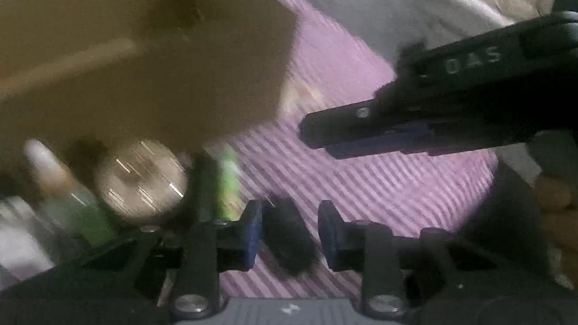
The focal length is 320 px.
**Question:** Scanning the image like a line of English text, which would you come to first, the short black cylinder at (x=290, y=240) or the gold-lidded jar at (x=140, y=187)?
Options: the gold-lidded jar | the short black cylinder
**Answer:** the gold-lidded jar

**Question:** If you subtract the horizontal image position of the dropper bottle at (x=61, y=191) from that of the green tube at (x=226, y=182), measured from the left edge, is the result positive?
Options: yes | no
**Answer:** yes

